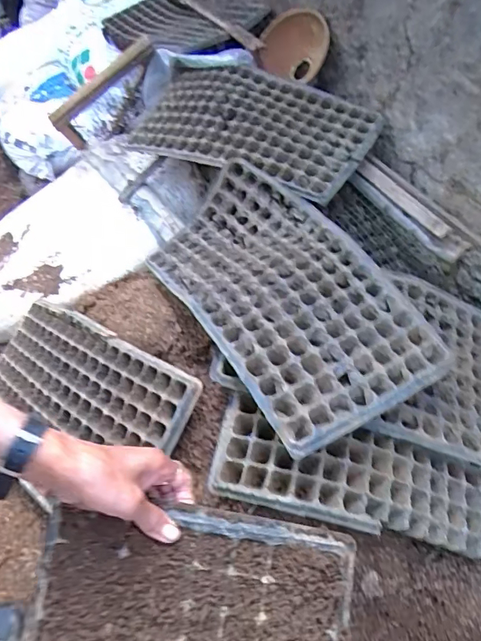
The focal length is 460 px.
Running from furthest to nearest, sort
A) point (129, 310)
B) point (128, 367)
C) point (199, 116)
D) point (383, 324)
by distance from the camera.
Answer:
point (199, 116) > point (129, 310) > point (128, 367) > point (383, 324)

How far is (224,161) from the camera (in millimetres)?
908

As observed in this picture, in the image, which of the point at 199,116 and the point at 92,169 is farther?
the point at 92,169

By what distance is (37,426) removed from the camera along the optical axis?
1.172 ft

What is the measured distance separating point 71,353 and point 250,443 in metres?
0.408

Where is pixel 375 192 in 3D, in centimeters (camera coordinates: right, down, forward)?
(25.8, -24.5, 86.9)

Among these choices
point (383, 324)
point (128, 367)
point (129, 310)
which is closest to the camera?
point (383, 324)

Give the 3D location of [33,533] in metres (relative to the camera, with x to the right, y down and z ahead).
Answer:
(-0.342, 0.352, 0.762)

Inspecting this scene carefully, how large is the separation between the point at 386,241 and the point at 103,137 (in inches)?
38.07

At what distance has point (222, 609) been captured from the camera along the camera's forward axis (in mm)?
396

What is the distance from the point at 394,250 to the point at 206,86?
22.03 inches

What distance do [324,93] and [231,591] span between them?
3.132 feet

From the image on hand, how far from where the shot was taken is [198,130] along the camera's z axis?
96.7 centimetres

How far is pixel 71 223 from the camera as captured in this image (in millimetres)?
1242

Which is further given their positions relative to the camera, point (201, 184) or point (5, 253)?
point (5, 253)

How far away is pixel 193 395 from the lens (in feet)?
2.141

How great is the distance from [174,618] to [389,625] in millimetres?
378

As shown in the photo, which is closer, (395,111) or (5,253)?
(395,111)

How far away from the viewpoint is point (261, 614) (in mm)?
393

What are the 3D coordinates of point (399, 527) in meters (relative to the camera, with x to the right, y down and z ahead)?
(0.207, 0.270, 0.595)

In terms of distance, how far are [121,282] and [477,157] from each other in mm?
749

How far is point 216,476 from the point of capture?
1.975ft

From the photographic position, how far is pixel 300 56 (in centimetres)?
104.3
